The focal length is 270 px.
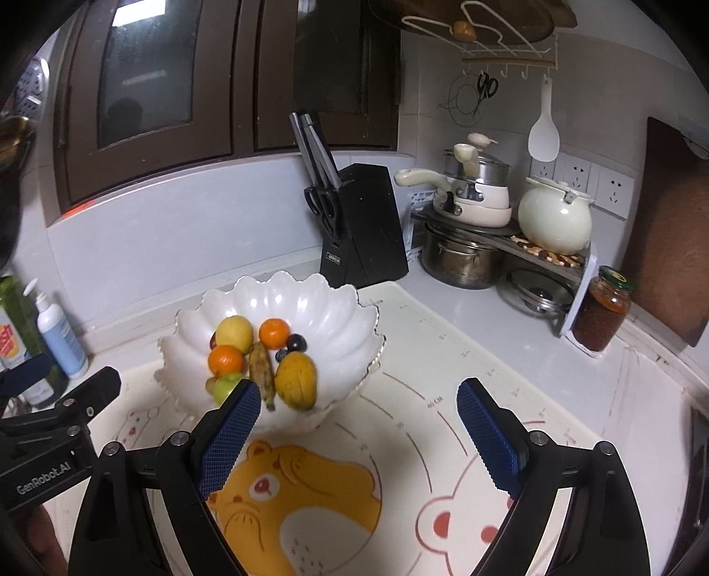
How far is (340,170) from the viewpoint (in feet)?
1.48

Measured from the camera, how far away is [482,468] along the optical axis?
230 millimetres

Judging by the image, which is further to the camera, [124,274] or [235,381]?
[124,274]

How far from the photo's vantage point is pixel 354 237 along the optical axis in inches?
17.26

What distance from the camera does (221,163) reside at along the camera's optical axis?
39.2cm

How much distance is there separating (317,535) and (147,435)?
0.23 m

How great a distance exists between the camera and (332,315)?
40.0 cm

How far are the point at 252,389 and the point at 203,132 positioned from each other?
0.48 meters

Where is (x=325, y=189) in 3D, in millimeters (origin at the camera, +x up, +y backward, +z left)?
(178, -394, 51)

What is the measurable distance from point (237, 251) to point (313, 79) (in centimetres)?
38.9

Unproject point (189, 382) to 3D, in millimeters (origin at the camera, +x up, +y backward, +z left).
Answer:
(-96, -281, 207)

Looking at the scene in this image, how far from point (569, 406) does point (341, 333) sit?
35.4 cm

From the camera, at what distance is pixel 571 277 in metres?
0.35

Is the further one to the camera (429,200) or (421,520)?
(429,200)

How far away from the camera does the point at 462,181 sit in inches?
18.26

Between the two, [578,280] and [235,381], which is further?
[578,280]

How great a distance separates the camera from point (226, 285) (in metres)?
0.46

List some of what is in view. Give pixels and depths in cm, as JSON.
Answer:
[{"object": "black knife block", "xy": [361, 221], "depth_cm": 43.3}, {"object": "mango", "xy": [296, 380], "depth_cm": 28.4}, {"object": "bear-print mat", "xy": [355, 510], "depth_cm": 20.0}]
